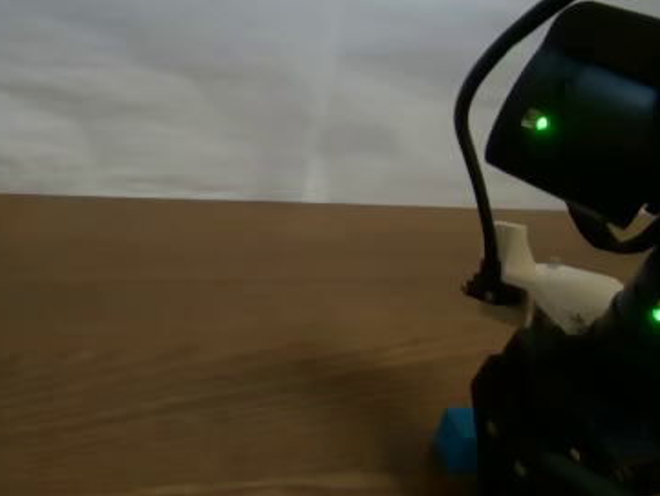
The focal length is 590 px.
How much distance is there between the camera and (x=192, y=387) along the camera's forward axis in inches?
14.67

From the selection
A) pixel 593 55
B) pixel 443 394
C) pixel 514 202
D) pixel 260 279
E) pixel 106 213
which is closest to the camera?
pixel 593 55

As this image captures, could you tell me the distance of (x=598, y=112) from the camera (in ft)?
0.678

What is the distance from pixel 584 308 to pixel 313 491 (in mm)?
165

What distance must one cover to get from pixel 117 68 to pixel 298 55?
18.2 centimetres

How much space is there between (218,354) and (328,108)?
1.101ft

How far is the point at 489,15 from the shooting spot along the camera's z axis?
0.665m

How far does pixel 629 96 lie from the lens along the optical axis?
204 millimetres

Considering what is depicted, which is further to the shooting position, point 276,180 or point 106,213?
point 276,180

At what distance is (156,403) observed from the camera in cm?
35.2

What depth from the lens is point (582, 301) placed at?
0.286 metres

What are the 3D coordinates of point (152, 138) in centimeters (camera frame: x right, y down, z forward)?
(-18.3, -11.4, 59.5)

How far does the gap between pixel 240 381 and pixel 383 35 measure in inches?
16.03

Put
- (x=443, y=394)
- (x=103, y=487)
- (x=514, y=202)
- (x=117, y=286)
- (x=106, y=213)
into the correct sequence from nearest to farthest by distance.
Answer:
(x=103, y=487), (x=443, y=394), (x=117, y=286), (x=106, y=213), (x=514, y=202)

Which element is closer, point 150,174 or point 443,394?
point 443,394

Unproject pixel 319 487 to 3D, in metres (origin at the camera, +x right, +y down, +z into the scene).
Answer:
(-0.007, 0.132, 0.325)

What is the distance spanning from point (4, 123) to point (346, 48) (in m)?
0.350

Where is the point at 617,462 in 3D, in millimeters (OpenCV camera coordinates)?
(103, 78, 232)

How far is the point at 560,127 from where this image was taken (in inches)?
8.34

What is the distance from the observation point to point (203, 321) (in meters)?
0.442

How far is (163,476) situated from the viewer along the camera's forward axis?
0.304m

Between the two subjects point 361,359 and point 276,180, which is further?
point 276,180

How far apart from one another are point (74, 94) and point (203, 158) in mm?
147
